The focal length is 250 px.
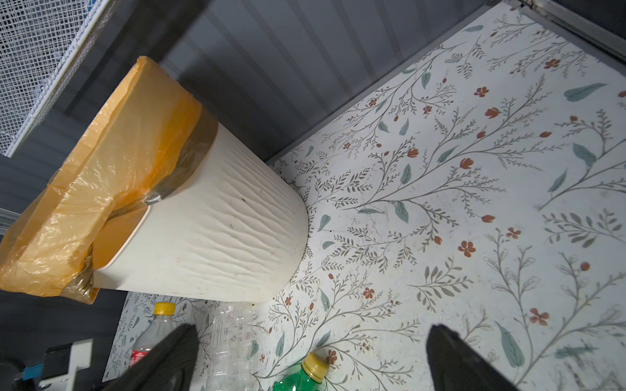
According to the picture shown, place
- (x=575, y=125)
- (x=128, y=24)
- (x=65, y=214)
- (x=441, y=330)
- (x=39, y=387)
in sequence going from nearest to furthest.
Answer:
(x=441, y=330) < (x=65, y=214) < (x=575, y=125) < (x=39, y=387) < (x=128, y=24)

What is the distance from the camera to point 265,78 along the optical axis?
1.563 feet

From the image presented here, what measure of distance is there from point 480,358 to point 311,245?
344mm

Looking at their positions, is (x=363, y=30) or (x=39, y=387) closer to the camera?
(x=39, y=387)

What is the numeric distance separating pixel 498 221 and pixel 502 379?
0.843 ft

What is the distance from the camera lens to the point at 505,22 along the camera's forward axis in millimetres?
368

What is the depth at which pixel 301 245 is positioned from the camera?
40.3 cm

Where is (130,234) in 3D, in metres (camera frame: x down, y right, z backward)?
(0.035, -0.171, -0.230)

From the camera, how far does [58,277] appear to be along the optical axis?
0.21 metres

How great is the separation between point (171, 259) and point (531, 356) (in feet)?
1.16

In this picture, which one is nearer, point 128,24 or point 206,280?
point 206,280

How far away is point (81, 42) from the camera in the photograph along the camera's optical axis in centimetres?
28.3

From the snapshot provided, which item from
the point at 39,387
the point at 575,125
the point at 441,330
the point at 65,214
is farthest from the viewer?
the point at 39,387

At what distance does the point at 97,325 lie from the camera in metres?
0.72

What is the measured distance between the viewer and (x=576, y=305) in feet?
0.69

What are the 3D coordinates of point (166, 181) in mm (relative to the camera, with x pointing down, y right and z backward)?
(-11, -135, -226)

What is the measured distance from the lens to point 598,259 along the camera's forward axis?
215mm

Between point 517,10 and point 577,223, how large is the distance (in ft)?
1.03

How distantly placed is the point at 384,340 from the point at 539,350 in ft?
0.46

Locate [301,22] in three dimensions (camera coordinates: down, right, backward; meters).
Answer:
(-0.271, -0.020, -0.414)

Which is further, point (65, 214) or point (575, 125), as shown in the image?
point (575, 125)

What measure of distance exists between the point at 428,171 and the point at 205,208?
0.29 metres

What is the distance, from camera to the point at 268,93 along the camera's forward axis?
0.50m
